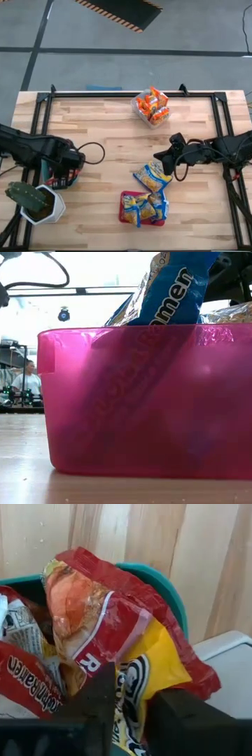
In this image, is the wrapper at pixel <126, 681> less than 3 inches from the tips of the fingers?
A: Yes
B: No
A
Teleop check: in the wrist view, should I jog up or down to line up with the red-and-yellow noodle packet at pixel <110, 624>, and how far?
A: 1 inch up
B: 1 inch down
A
